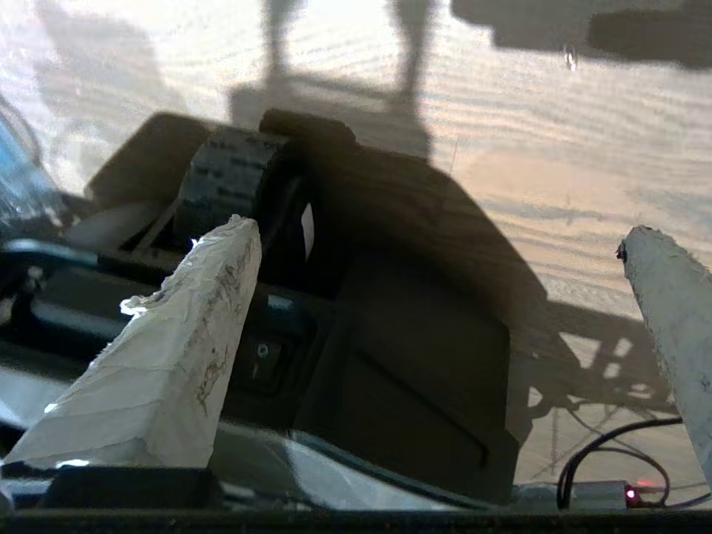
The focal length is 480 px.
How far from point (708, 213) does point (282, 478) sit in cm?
37.2

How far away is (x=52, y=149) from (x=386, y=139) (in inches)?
15.03

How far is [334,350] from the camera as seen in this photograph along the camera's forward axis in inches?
9.77

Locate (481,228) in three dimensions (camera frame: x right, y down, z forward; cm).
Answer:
(11.7, -3.5, 43.3)

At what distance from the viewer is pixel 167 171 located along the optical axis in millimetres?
509

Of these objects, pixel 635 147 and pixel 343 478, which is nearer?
pixel 343 478

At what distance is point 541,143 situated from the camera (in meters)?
0.36

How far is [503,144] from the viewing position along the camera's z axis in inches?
14.53

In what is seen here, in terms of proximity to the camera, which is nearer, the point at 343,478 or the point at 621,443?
the point at 343,478

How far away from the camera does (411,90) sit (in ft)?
1.19

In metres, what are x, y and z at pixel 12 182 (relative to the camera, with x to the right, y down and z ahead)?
(-0.383, -0.095, 0.570)

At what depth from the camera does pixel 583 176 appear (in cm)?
36.5

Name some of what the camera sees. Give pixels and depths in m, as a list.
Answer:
- wooden floor (595, 149): 0.346 m

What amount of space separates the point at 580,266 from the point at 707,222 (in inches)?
4.32

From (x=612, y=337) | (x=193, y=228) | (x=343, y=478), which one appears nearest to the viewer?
(x=343, y=478)

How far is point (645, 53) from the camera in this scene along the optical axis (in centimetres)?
29.1

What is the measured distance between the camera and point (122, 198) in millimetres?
564

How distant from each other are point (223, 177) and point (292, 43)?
131 millimetres
